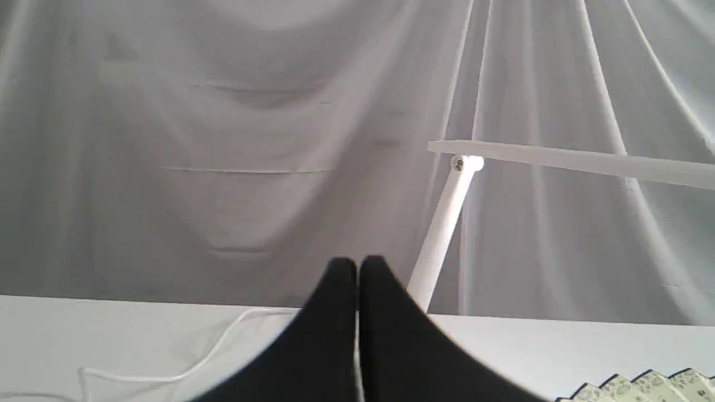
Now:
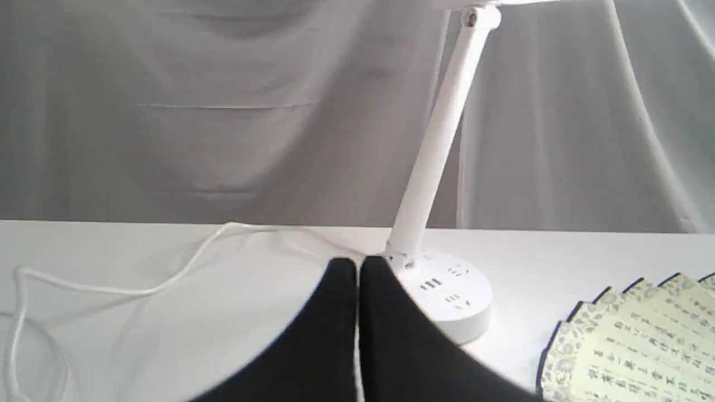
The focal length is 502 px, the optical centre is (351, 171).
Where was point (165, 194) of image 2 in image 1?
[181, 251]
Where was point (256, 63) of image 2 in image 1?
[273, 132]
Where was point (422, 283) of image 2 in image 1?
hidden
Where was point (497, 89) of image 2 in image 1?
[497, 162]
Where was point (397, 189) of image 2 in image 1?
[402, 253]
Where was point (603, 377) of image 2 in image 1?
out of view
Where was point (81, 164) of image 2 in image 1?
[105, 221]
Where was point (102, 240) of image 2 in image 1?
[136, 320]
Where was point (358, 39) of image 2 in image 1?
[369, 113]
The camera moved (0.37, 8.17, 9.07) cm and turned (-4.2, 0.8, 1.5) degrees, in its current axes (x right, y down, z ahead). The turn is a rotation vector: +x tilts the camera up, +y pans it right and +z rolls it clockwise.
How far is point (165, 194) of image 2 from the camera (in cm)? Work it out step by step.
Same point in image 1: (181, 251)
Lens distortion: small
Corrected for the turn = (181, 251) rotated by (4.2, -0.8, -1.5) degrees = (176, 218)
Parallax in y = 218 − 194 = 24 px
Pixels from centre = 218 − 171 = 47 px
Depth = (focal length × move down − pixels from centre × move ahead) / parallax = (502 × 8.17 − 47 × 9.07) / 24 = (4101.34 − 426.29) / 24 = 3675.05 / 24 = 153.1 cm
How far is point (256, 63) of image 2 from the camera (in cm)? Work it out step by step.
Same point in image 1: (273, 132)
Lens distortion: small
Corrected for the turn = (273, 132) rotated by (4.2, -0.8, -1.5) degrees = (264, 97)
Parallax in y = 97 − 63 = 34 px
Pixels from centre = 97 − 171 = -74 px
Depth = (focal length × move down − pixels from centre × move ahead) / parallax = (502 × 8.17 − (-74) × 9.07) / 34 = (4101.34 − (-671.18)) / 34 = 4772.52 / 34 = 140.4 cm
